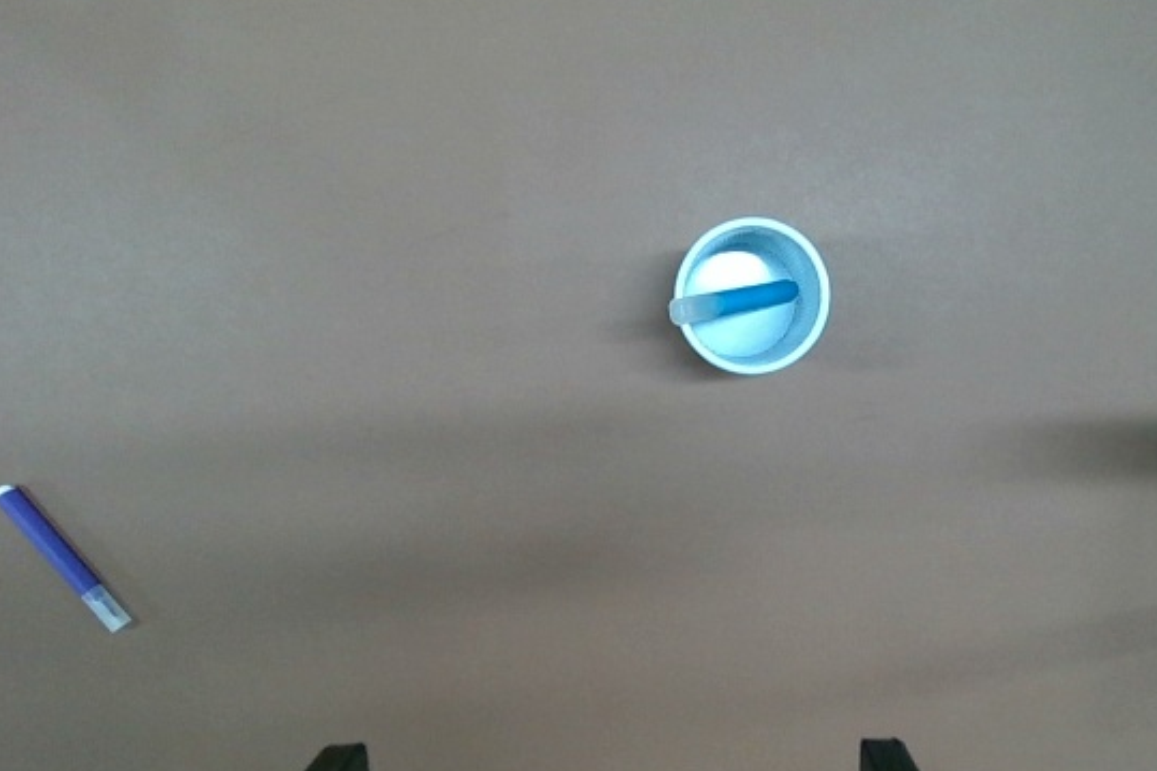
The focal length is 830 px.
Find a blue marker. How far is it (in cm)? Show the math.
Position in the image: (9, 497)
Endpoints: (1, 487), (123, 625)
Size in pixels = √((123 − 1)² + (625 − 487)²) = 184 px
Physical size ≈ 13.1 cm
Depth = focal length × physical size ÷ size in pixels = 830 × 13.1 ÷ 184 = 59.1 cm
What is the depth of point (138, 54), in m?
0.56
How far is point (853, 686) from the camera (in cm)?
62.3
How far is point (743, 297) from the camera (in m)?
0.53
